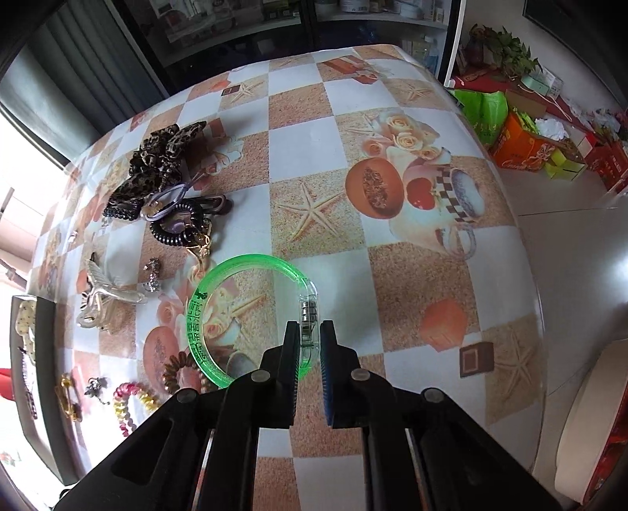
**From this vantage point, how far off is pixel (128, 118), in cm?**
39.3 cm

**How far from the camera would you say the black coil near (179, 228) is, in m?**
0.174 m

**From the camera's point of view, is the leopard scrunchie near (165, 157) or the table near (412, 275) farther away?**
The leopard scrunchie

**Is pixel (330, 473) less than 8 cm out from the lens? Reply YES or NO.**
NO

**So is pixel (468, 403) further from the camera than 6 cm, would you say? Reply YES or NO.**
YES

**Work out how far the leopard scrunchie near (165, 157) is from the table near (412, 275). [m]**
0.226 m

